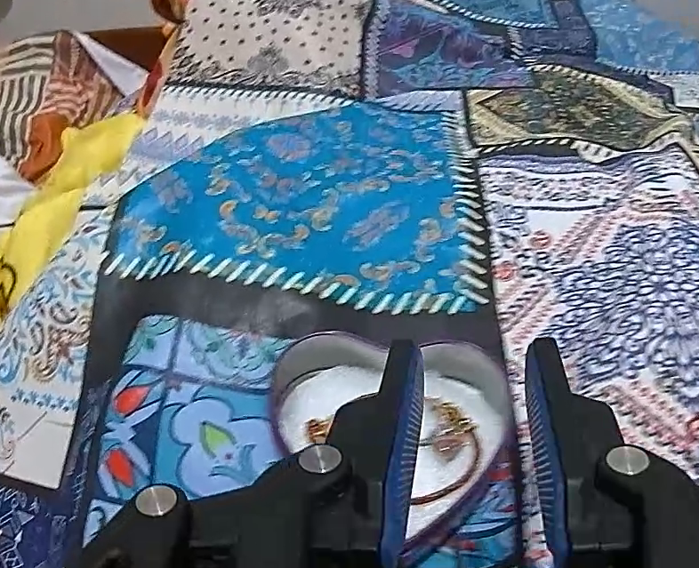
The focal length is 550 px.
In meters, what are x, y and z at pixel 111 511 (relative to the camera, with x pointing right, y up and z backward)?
(-0.113, -0.104, -0.218)

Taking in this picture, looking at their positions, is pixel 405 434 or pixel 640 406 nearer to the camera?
pixel 405 434

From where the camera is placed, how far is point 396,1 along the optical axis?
637 millimetres

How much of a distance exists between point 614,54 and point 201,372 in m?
0.703

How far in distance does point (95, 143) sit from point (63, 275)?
27.6cm

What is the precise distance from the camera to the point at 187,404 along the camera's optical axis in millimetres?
250

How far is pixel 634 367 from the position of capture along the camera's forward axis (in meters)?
0.220

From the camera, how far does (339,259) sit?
0.319m

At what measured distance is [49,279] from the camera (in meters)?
0.293

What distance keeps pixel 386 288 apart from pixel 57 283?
19.7cm

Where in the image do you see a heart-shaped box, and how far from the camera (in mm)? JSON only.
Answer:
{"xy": [315, 368], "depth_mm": 243}

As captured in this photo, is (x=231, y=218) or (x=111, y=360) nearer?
(x=111, y=360)

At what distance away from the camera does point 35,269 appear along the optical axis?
0.374 metres

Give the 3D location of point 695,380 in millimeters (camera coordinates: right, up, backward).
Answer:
(156, -49, -214)

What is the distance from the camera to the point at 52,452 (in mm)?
257

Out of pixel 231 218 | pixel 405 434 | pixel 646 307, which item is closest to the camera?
pixel 405 434

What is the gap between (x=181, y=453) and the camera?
0.768ft

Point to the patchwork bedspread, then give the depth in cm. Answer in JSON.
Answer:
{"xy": [333, 198], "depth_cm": 34.7}

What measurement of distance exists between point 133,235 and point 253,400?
12.7 cm
